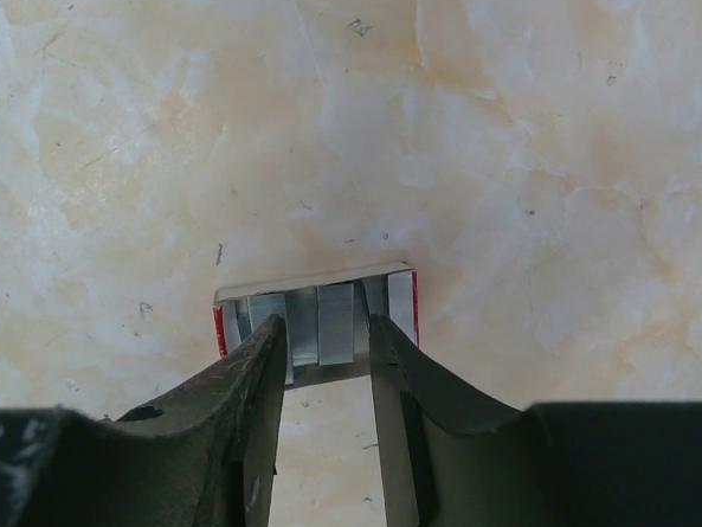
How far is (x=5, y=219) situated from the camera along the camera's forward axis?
136 millimetres

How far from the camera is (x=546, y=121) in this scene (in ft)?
0.521

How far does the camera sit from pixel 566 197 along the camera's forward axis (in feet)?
0.556

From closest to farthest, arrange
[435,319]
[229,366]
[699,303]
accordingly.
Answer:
[229,366] < [435,319] < [699,303]

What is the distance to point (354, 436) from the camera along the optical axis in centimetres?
18.5

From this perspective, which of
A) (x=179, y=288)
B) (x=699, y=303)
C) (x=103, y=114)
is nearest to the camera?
(x=103, y=114)

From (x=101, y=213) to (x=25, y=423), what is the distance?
0.407 ft

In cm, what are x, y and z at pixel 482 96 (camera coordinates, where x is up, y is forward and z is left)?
(5.5, 15.2, -4.3)

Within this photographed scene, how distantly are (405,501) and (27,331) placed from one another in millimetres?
132

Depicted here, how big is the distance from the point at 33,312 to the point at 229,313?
0.063m

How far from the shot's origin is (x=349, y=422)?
0.183 meters

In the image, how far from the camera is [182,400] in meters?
0.080

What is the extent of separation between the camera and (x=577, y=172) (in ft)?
0.548

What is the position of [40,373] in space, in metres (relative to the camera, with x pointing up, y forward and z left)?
(-0.037, 0.153, 0.105)

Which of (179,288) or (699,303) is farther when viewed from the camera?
(699,303)

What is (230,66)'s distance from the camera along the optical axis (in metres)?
0.135

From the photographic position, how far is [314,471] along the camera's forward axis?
0.187 meters

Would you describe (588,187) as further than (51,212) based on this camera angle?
Yes

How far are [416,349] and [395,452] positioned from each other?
0.078 ft

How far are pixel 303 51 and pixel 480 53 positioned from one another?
56mm

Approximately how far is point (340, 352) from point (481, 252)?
0.062m

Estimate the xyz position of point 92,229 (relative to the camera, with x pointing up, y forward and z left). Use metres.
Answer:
(0.011, 0.142, 0.080)

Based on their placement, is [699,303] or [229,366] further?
[699,303]
